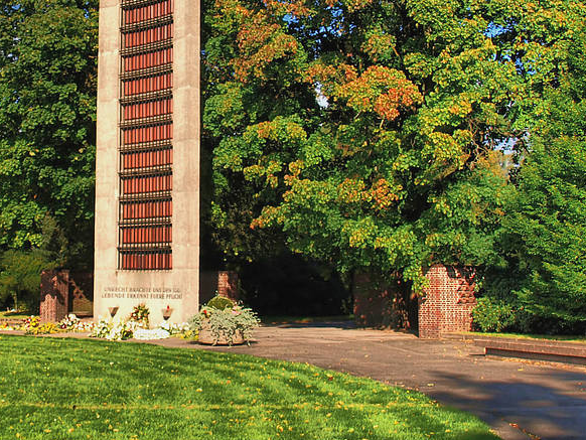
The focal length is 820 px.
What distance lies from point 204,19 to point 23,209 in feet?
34.4

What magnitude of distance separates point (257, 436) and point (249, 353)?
9.79 m

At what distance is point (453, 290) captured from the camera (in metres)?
28.1

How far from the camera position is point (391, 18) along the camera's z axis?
27.8 m

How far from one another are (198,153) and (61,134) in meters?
8.00

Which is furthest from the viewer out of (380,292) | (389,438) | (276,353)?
(380,292)

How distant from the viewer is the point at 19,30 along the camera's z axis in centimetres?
3139

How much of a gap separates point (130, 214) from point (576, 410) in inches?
687

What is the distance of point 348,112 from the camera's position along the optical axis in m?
29.1

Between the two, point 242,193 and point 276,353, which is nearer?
point 276,353

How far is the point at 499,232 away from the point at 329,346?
292 inches

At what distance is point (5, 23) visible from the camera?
31.4m

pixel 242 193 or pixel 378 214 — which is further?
pixel 242 193

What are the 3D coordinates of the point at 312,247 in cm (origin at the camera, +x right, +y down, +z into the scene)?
(60, 88, 2833)

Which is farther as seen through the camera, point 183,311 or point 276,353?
point 183,311

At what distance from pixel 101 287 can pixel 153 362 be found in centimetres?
1103

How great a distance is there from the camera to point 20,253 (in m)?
39.9

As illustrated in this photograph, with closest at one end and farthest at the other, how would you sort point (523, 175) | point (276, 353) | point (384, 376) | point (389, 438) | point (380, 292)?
point (389, 438), point (384, 376), point (276, 353), point (523, 175), point (380, 292)

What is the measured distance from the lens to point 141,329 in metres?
25.4

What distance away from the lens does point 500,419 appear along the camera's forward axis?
12795 mm

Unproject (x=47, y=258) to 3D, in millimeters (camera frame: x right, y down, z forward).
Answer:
(-12614, 2034, 41317)

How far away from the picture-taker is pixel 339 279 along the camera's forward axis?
4336 centimetres

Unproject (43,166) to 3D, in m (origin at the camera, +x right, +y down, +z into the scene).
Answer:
(-9.92, -2.08, 31.64)
